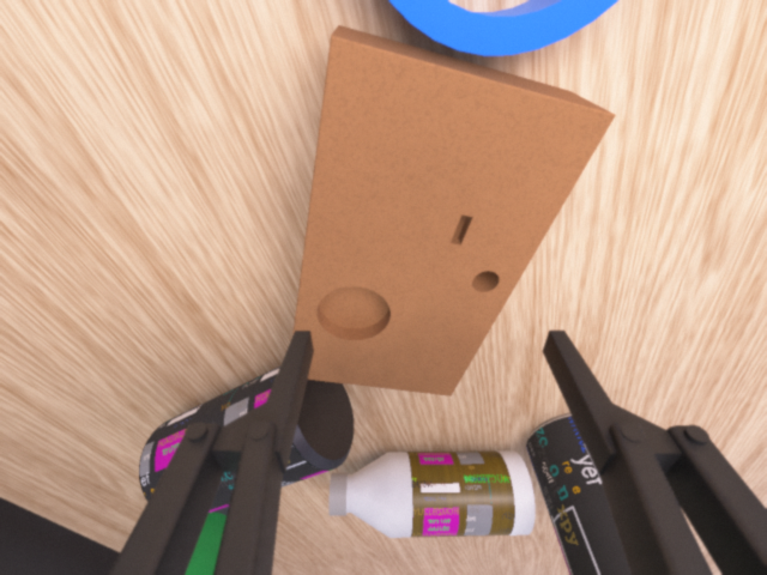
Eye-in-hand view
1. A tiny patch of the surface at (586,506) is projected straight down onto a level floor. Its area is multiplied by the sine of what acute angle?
Roughly 0°
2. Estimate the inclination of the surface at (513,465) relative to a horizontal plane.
Roughly 75°
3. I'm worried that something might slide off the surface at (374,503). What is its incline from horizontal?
Roughly 56°
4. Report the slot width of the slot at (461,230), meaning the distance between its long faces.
Roughly 0.4 centimeters
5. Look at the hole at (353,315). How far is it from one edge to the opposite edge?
Roughly 3.3 centimeters
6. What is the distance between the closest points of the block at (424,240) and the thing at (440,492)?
Roughly 10.8 centimeters
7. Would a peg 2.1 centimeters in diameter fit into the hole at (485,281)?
No
